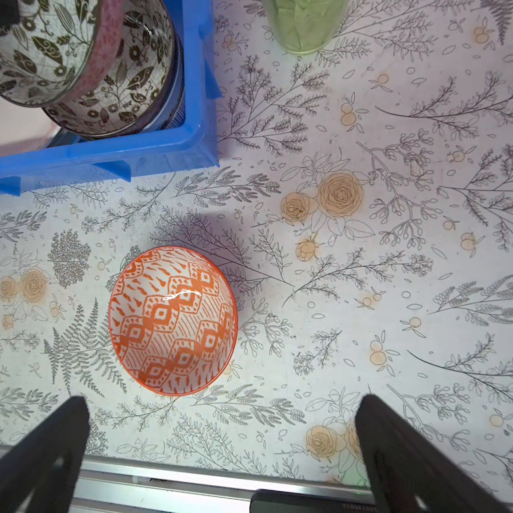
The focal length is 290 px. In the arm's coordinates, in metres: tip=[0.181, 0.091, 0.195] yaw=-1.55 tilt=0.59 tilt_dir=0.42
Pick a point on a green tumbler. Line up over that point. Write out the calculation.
Green tumbler: pixel (303, 22)
Where the gripper would land: (270, 320)
Offset right in the picture ≈ 0.036 m
Offset up in the picture ≈ 0.230 m
Picture right, in the arm's axes = (cos(yaw), sin(yaw)) = (cos(-1.55), sin(-1.55)) = (0.021, -1.000)
Picture up, in the arm's axes = (-sin(yaw), cos(yaw)) = (1.000, 0.021)
Move = offset right × picture right + offset up × picture up = 0.036 × (0.021, -1.000) + 0.230 × (1.000, 0.021) = (0.231, -0.031) m
Goal = tip + move = (0.181, 0.091) + (0.231, -0.031) = (0.412, 0.060) m
Distance to move = √(0.231² + (-0.031)²) = 0.233 m
Already lined up (within 0.02 m)? 0.233 ≥ 0.02, so no
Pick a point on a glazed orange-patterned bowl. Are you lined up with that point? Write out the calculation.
Glazed orange-patterned bowl: pixel (172, 311)
Where the gripper would land: (270, 320)
Offset right in the picture ≈ -0.097 m
Offset up in the picture ≈ 0.008 m
Picture right, in the arm's axes = (cos(yaw), sin(yaw)) = (cos(-1.55), sin(-1.55)) = (0.021, -1.000)
Picture up, in the arm's axes = (-sin(yaw), cos(yaw)) = (1.000, 0.021)
Move = offset right × picture right + offset up × picture up = -0.097 × (0.021, -1.000) + 0.008 × (1.000, 0.021) = (0.006, 0.097) m
Goal = tip + move = (0.181, 0.091) + (0.006, 0.097) = (0.187, 0.188) m
Distance to move = √(0.006² + 0.097²) = 0.097 m
Lined up (within 0.02 m)? 0.097 ≥ 0.02, so no
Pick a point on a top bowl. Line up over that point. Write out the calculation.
Top bowl: pixel (44, 59)
Where the gripper would land: (270, 320)
Offset right in the picture ≈ -0.151 m
Offset up in the picture ≈ 0.191 m
Picture right, in the arm's axes = (cos(yaw), sin(yaw)) = (cos(-1.55), sin(-1.55)) = (0.021, -1.000)
Picture up, in the arm's axes = (-sin(yaw), cos(yaw)) = (1.000, 0.021)
Move = offset right × picture right + offset up × picture up = -0.151 × (0.021, -1.000) + 0.191 × (1.000, 0.021) = (0.188, 0.155) m
Goal = tip + move = (0.181, 0.091) + (0.188, 0.155) = (0.369, 0.246) m
Distance to move = √(0.188² + 0.155²) = 0.244 m
Already lined up (within 0.02 m)? 0.244 ≥ 0.02, so no
